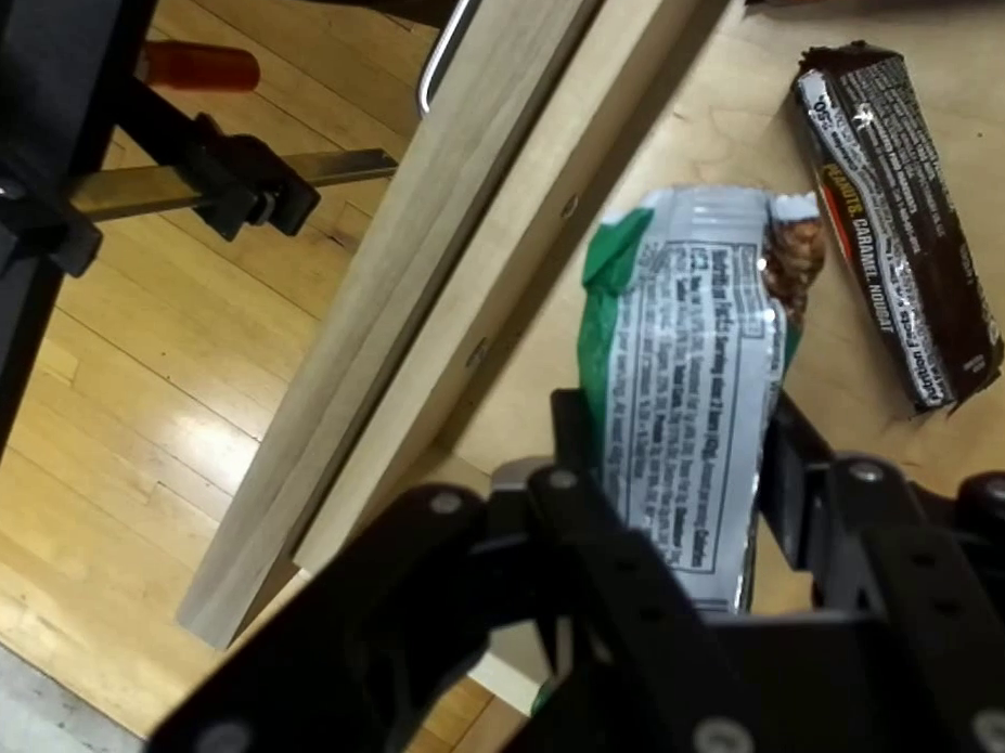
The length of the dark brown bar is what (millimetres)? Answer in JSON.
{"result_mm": 120}
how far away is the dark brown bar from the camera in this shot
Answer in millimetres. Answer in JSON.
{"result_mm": 242}
